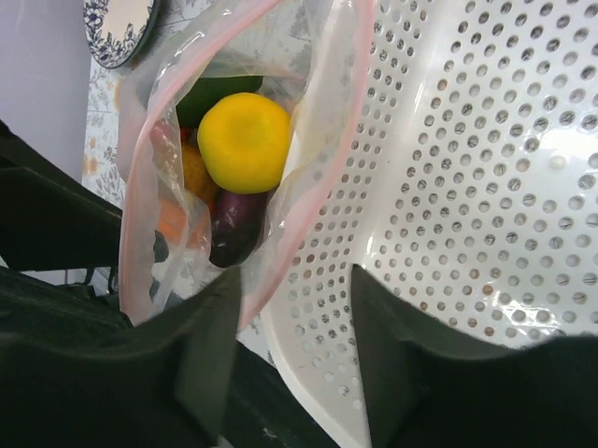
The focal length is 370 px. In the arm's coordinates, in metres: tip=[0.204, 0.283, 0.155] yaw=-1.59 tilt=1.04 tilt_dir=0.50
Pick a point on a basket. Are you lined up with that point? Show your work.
Basket: at (463, 196)
Where the gripper would land if lowered vertically: (425, 252)
Offset right in the picture ~ 0.025 m
Offset up in the picture ~ 0.037 m
Picture right, in the arm's axes = (cos(yaw), sin(yaw)) = (cos(-1.59), sin(-1.59)) = (-0.019, -1.000)
Picture up, in the arm's axes = (-sin(yaw), cos(yaw)) = (1.000, -0.019)
Move = offset right * picture right + offset up * picture up = 0.025 * (-0.019, -1.000) + 0.037 * (1.000, -0.019) = (0.037, -0.026) m
Target = tip + move = (0.204, 0.283) + (0.037, -0.026) = (0.241, 0.257) m
Distance to move = sqrt(0.037**2 + (-0.026)**2) = 0.045 m
Lined up (within 0.02 m)? 0.045 >= 0.02, so no
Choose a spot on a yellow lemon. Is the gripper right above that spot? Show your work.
Yellow lemon: at (244, 134)
Where the gripper would land if lowered vertically: (425, 252)
Offset right in the picture ~ -0.102 m
Offset up in the picture ~ 0.082 m
Picture right, in the arm's axes = (cos(yaw), sin(yaw)) = (cos(-1.59), sin(-1.59)) = (-0.019, -1.000)
Picture up, in the arm's axes = (-sin(yaw), cos(yaw)) = (1.000, -0.019)
Move = offset right * picture right + offset up * picture up = -0.102 * (-0.019, -1.000) + 0.082 * (1.000, -0.019) = (0.084, 0.100) m
Target = tip + move = (0.204, 0.283) + (0.084, 0.100) = (0.288, 0.383) m
Distance to move = sqrt(0.084**2 + 0.100**2) = 0.131 m
Lined up (within 0.02 m)? 0.131 >= 0.02, so no
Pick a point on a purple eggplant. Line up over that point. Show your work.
Purple eggplant: at (237, 219)
Where the gripper would land if lowered vertically: (425, 252)
Offset right in the picture ~ -0.142 m
Offset up in the picture ~ 0.021 m
Picture right, in the arm's axes = (cos(yaw), sin(yaw)) = (cos(-1.59), sin(-1.59)) = (-0.019, -1.000)
Picture up, in the arm's axes = (-sin(yaw), cos(yaw)) = (1.000, -0.019)
Move = offset right * picture right + offset up * picture up = -0.142 * (-0.019, -1.000) + 0.021 * (1.000, -0.019) = (0.024, 0.142) m
Target = tip + move = (0.204, 0.283) + (0.024, 0.142) = (0.228, 0.425) m
Distance to move = sqrt(0.024**2 + 0.142**2) = 0.144 m
Lined up to begin with (within 0.02 m)? 0.144 >= 0.02, so no
